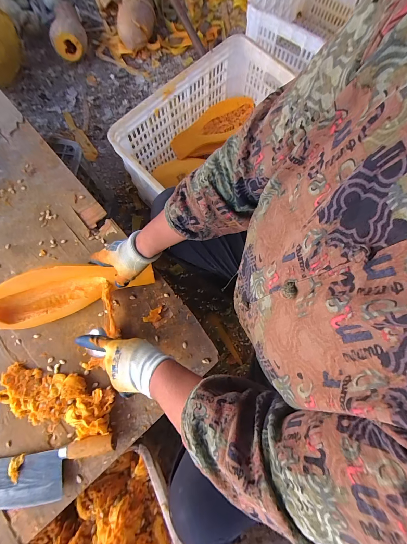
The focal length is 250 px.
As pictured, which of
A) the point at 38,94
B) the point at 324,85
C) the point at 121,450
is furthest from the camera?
the point at 38,94

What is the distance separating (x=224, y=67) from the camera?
79.4cm

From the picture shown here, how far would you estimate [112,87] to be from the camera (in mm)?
1051

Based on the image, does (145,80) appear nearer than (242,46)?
No

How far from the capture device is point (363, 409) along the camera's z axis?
6.07 inches

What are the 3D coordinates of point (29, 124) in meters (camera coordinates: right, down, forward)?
(-0.441, -0.373, 0.623)

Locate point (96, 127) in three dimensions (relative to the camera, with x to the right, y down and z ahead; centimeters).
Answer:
(-43.0, -58.1, 98.6)

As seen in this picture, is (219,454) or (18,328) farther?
(18,328)

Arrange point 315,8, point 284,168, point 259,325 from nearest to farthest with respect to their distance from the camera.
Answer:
point 284,168
point 259,325
point 315,8

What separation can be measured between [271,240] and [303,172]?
7.6 cm

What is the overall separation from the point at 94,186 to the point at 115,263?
43.2cm

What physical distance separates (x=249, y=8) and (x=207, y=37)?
1.413 feet

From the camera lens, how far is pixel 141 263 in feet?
1.445

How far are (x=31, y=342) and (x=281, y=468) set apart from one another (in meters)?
0.520

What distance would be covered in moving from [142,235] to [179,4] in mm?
1398

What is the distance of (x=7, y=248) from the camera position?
556 mm

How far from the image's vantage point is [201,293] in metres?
0.848

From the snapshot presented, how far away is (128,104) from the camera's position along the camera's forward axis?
1031mm

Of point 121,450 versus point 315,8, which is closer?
point 121,450

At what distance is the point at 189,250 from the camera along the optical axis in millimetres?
502

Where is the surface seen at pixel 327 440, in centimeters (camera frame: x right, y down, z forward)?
(9.2, 12.5, 18.2)

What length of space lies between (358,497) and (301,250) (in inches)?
6.78

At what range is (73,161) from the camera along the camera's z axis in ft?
2.186
